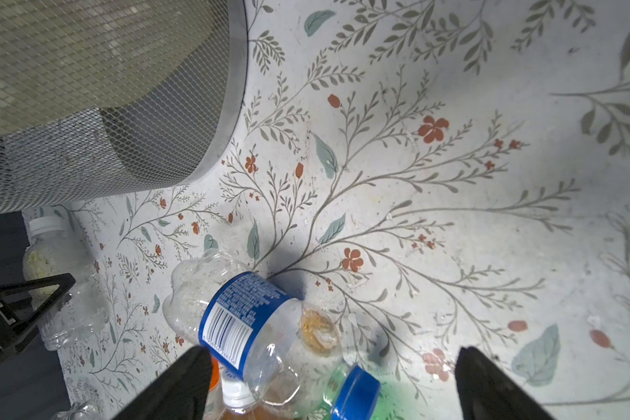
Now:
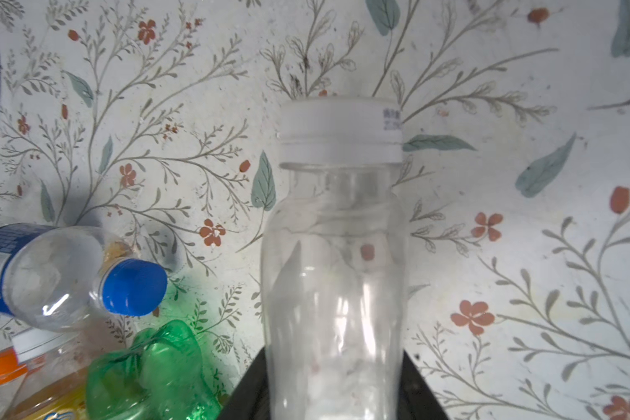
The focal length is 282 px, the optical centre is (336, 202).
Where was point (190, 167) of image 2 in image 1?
[437, 290]
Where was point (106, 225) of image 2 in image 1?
[310, 291]
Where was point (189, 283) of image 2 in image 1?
[390, 391]
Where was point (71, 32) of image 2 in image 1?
[332, 97]
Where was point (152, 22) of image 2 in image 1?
[445, 122]
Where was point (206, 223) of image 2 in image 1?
[436, 352]
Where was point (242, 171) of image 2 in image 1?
[511, 328]
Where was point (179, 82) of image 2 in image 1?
[458, 199]
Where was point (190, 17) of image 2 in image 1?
[505, 135]
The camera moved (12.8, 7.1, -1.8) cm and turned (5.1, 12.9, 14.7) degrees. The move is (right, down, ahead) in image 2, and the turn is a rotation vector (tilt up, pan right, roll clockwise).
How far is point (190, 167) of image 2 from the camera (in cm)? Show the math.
Match in image 1: (437, 290)
Lens distortion: small
Corrected for the turn = (437, 290) rotated by (-5.1, -12.9, -14.7) degrees = (393, 292)
Disparity in x = 393 - 190 = 203 px
Pixels from centre = 393 - 336 = 57 px
Depth = (focal length * move right - pixels from centre * move ahead) / disparity = (282 * 12.8 - 57 * (-1.8)) / 203 = (3609.6 - (-102.6)) / 203 = 3712.2 / 203 = 18.3 cm
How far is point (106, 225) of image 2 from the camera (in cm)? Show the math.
Match in image 1: (310, 291)
Lens distortion: small
Corrected for the turn = (310, 291) rotated by (-5.1, -12.9, -14.7) degrees = (271, 336)
Disparity in x = 271 - 106 = 165 px
Pixels from centre = 271 - 336 = -65 px
Depth = (focal length * move right - pixels from centre * move ahead) / disparity = (282 * 12.8 - (-65) * (-1.8)) / 165 = (3609.6 - 117) / 165 = 3492.6 / 165 = 21.2 cm
